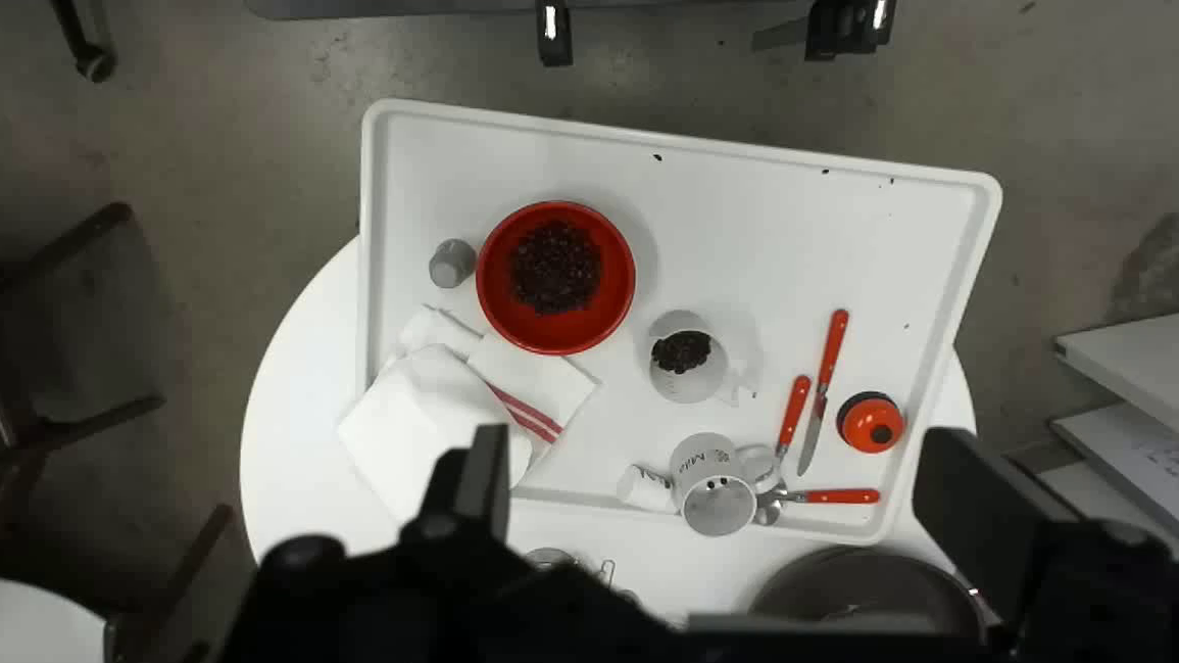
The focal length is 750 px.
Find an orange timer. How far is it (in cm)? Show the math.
Position in the image: (872, 423)
Endpoints: (844, 442), (896, 403)
Size in the image = √((896 - 844)² + (442 - 403)²) = 65 px
Actual size ≈ 6.7 cm
Distance = focal length × actual size / size in the image = 750 × 6.7 / 65 = 77.3 cm
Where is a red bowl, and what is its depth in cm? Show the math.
Position in the image: (569, 333)
Endpoints: (476, 278), (635, 278)
Size in the image = 635 - 476 = 159 px
Actual size ≈ 16.9 cm
Distance = focal length × actual size / size in the image = 750 × 16.9 / 159 = 79.7 cm
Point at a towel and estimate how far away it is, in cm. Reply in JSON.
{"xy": [435, 409], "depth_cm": 81.8}
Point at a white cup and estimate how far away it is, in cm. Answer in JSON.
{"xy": [643, 488], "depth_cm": 89.8}
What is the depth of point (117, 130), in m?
1.567
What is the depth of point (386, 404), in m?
0.843
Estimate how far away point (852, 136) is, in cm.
150.2
